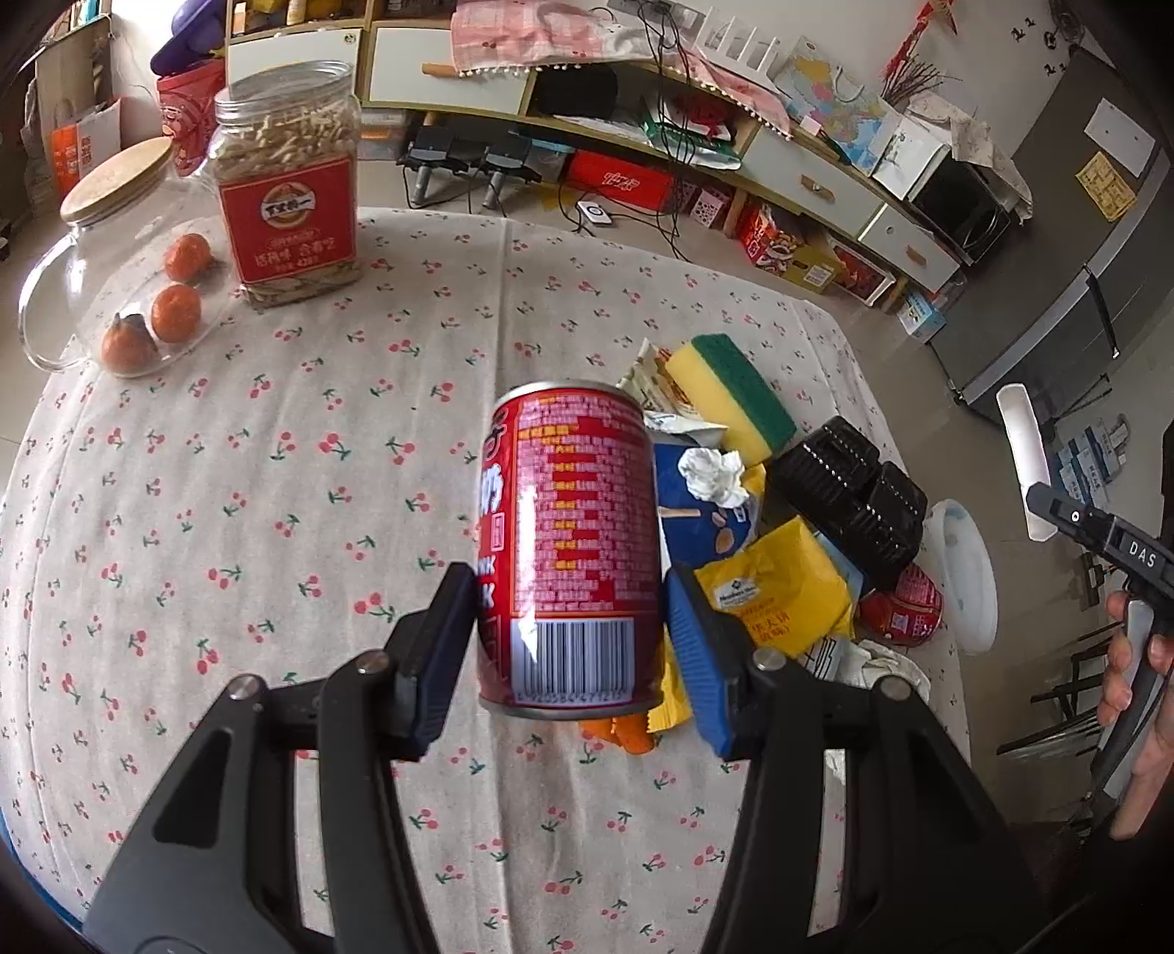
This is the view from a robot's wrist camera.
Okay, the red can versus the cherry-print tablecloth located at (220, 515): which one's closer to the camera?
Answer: red can
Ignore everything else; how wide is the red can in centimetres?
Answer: 4.6
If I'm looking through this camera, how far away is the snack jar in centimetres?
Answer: 17.5
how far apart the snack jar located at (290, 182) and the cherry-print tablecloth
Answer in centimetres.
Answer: 17.9
